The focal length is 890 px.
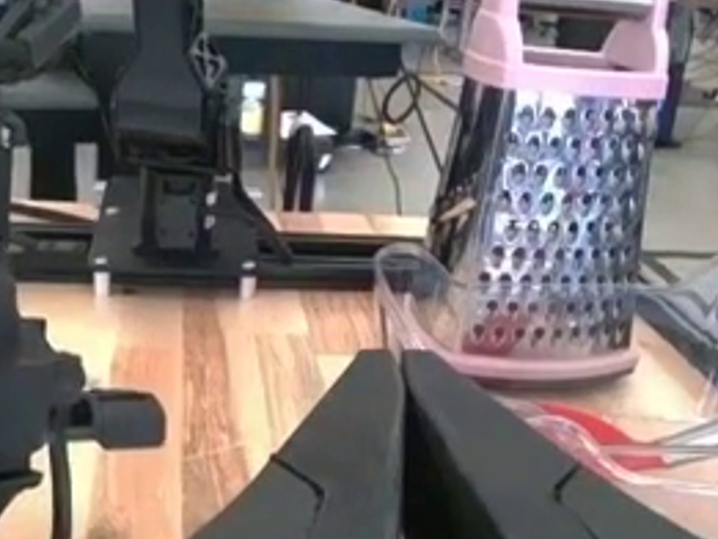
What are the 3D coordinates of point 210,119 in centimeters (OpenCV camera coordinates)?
(-10.4, -10.5, 61.5)

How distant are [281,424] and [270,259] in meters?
0.209

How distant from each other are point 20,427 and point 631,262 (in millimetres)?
410

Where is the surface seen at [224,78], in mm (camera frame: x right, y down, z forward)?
(-96, -135, 621)

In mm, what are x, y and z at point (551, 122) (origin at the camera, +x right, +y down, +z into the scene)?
(113, -88, 531)

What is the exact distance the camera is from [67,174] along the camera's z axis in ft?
3.175

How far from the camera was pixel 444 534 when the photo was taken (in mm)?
80

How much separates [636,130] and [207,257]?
31.6 centimetres

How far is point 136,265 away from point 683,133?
5061mm

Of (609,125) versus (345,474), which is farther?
(609,125)

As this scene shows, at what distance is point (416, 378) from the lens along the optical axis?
9.5 cm

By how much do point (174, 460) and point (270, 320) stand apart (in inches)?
7.20

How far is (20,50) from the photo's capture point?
296mm

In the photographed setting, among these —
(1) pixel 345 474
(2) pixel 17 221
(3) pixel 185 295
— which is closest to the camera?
(1) pixel 345 474

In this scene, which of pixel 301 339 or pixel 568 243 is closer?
pixel 568 243

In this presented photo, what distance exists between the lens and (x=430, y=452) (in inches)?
3.25

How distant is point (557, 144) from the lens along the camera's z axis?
0.537 meters

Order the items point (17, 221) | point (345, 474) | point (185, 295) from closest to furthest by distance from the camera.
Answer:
point (345, 474) < point (185, 295) < point (17, 221)

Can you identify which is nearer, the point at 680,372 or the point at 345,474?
the point at 345,474

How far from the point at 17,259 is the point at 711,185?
4219mm

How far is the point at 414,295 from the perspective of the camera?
0.606m

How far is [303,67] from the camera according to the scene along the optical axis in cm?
107.6

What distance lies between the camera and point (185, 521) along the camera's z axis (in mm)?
424
